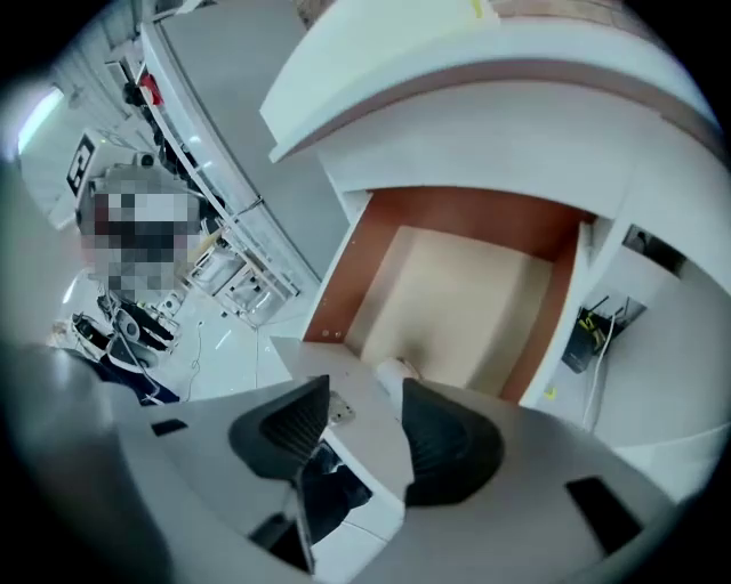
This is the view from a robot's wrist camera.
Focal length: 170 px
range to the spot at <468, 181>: 5 in.
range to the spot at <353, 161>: 7 in.
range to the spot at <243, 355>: 41 in.
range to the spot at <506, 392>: 6 in.
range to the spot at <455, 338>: 9 in.
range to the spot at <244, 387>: 35 in.
